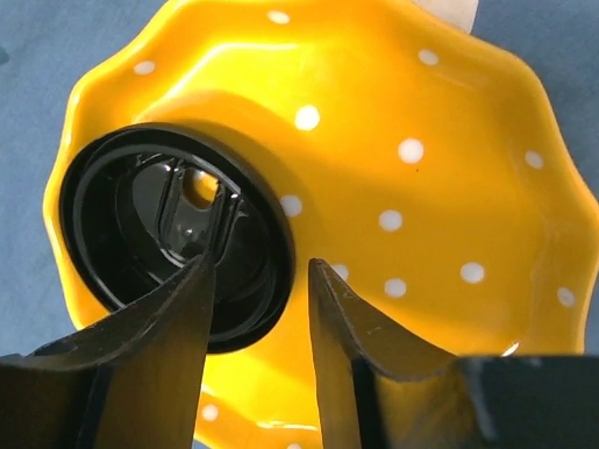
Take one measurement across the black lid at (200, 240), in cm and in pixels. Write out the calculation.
Actual span: about 8.9 cm
Edge pixels: (63, 183), (293, 280)
Apparent span = sqrt((293 - 63)^2 + (280 - 183)^2) = 250 px
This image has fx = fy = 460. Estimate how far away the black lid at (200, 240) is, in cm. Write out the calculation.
Distance = focal length * actual span / apparent span = 460 * 8.9 / 250 = 16.4 cm
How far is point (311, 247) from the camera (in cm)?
17.0
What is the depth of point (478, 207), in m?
0.15
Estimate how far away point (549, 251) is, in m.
0.14
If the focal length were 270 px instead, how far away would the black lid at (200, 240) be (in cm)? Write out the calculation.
Distance = focal length * actual span / apparent span = 270 * 8.9 / 250 = 9.6 cm
